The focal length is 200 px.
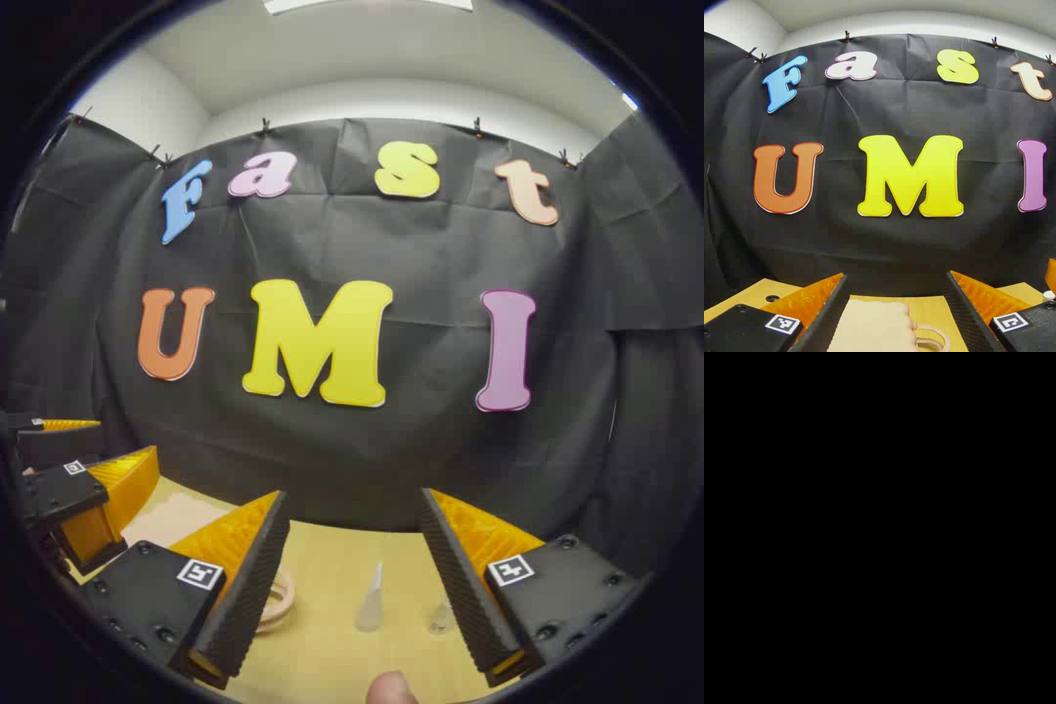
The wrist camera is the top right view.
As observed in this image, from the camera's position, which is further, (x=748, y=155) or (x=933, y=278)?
(x=748, y=155)

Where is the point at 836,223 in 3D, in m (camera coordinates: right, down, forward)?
(-0.143, 0.171, 0.592)

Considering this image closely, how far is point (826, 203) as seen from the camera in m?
0.607

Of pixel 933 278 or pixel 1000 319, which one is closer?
pixel 1000 319

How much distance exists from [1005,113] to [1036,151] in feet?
0.696

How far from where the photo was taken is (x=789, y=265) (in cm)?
58.5

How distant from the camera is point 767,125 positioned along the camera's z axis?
2.258 ft

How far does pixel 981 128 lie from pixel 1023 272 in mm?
649

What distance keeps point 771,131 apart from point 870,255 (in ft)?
2.142

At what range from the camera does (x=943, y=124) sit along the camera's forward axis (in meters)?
0.615

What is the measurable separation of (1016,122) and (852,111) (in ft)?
2.047

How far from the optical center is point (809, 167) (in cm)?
63.4

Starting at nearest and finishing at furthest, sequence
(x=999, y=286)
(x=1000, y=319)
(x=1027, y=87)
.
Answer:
(x=1000, y=319), (x=999, y=286), (x=1027, y=87)

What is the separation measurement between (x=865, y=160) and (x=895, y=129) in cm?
15.6

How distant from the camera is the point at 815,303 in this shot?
8.6 centimetres

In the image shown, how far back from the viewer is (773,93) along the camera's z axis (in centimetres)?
71.8

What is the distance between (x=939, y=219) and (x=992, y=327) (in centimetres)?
53.5

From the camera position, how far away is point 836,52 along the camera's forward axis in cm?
72.7

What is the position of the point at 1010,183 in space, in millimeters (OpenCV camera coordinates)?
(444, 21, 555)

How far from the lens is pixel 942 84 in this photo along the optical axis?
2.114ft

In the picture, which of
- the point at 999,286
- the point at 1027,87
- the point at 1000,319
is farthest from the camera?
the point at 1027,87

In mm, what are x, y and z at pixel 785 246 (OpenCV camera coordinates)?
(-350, 274, 597)

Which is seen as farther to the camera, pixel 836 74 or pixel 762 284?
pixel 836 74
